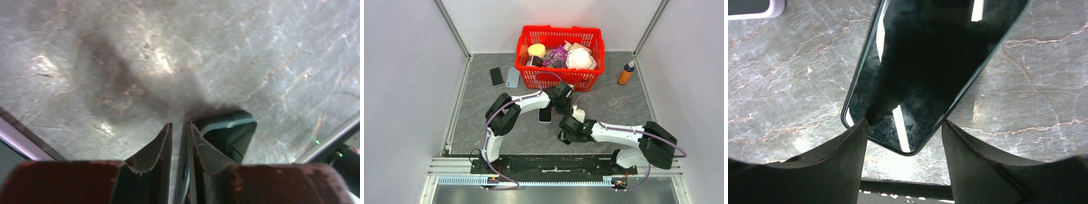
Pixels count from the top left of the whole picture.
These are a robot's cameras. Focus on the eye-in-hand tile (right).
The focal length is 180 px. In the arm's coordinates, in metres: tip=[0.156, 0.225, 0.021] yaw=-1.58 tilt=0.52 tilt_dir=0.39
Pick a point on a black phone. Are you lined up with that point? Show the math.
Black phone: pixel (931, 64)
Where the gripper would land: (904, 124)
Error right in the image ≈ 0.020 m
Error up in the image ≈ 0.050 m
Image right, in the arm's axes = (cos(yaw), sin(yaw)) = (cos(-1.58), sin(-1.58)) = (-0.009, -1.000)
Image up, in the arm's axes = (-sin(yaw), cos(yaw)) = (1.000, -0.009)
Move = error right × image right + error up × image up = 0.020 × (-0.009, -1.000) + 0.050 × (1.000, -0.009) = (0.050, -0.020) m
Goal = tip + move = (0.156, 0.225) + (0.050, -0.020) = (0.206, 0.205) m
Length of the move = √(0.050² + (-0.020)²) = 0.054 m
Lined up (within 0.02 m)? 0.054 ≥ 0.02, so no
